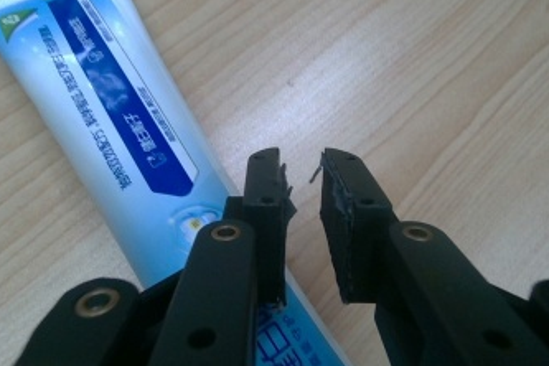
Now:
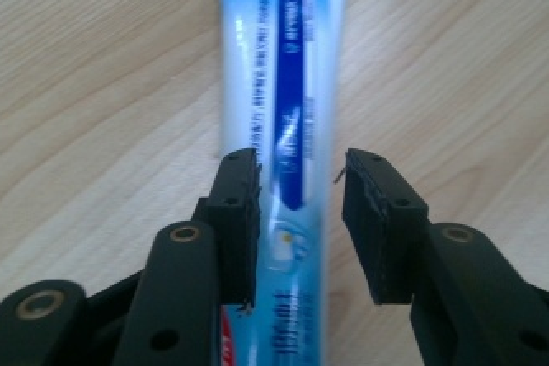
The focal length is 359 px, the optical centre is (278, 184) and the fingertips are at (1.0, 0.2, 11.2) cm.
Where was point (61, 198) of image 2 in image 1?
out of view
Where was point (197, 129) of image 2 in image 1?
[25, 172]
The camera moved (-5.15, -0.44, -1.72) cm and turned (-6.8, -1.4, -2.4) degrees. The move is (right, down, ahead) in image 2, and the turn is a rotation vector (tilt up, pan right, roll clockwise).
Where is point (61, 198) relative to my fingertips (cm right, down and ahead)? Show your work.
In image 1: out of view, so can't triangulate
Depth by eye: about 14.1 cm
Right of the camera = (x - centre x) * depth / focal length = (61 - 278) * 14.1 / 359 = -8.5 cm
Down from the camera = (y - centre y) * depth / focal length = (198 - 184) * 14.1 / 359 = 0.5 cm
From the fingertips = (right, down, depth) - fingertips = (-8.5, 0.5, 14.1) - (1.0, 0.2, 11.2) = (-9.5, 0.3, 2.9) cm
Between the fingers? no
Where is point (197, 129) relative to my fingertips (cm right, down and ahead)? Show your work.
In image 1: (25, 172)
Lens distortion: small
Corrected for the turn = (25, 172) rotated by (6.8, 1.4, 2.4) degrees = (36, 119)
Shift in x = 36 - 197 = -161 px
Pixels from centre = 36 - 278 = -242 px
Depth = (focal length * move right - pixels from centre * move ahead) / shift = (359 * (-5.15) - (-242) * (-1.72)) / (-161) = (-1848.85 - 416.24) / (-161) = -2265.09 / (-161) = 14.1 cm
Right of the camera = (x - centre x) * depth / focal length = (197 - 278) * 14.1 / 359 = -3.2 cm
Down from the camera = (y - centre y) * depth / focal length = (129 - 184) * 14.1 / 359 = -2.2 cm
From the fingertips = (right, down, depth) - fingertips = (-3.2, -2.2, 14.1) - (1.0, 0.2, 11.2) = (-4.2, -2.4, 2.9) cm
Between the fingers? no
